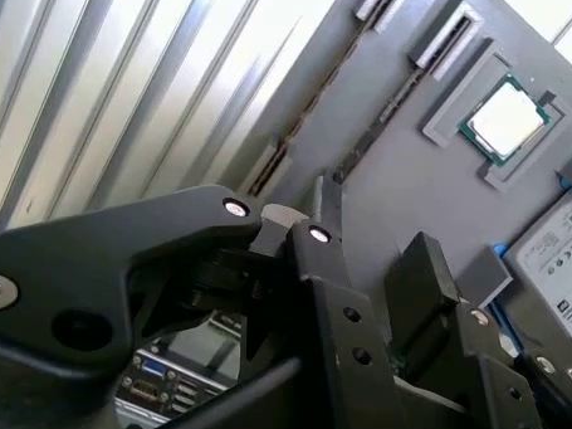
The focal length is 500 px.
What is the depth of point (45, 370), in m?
0.06
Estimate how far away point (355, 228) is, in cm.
30.5
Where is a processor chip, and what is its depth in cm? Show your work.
Location: (508, 117)
Opposite edges: (479, 146), (529, 97)
Apparent span = sqrt((529 - 479)^2 + (146 - 97)^2) = 70 px
Physical span: about 3.6 cm
Depth = focal length * physical span / apparent span = 500 * 3.6 / 70 = 25.7 cm
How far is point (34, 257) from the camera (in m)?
0.07
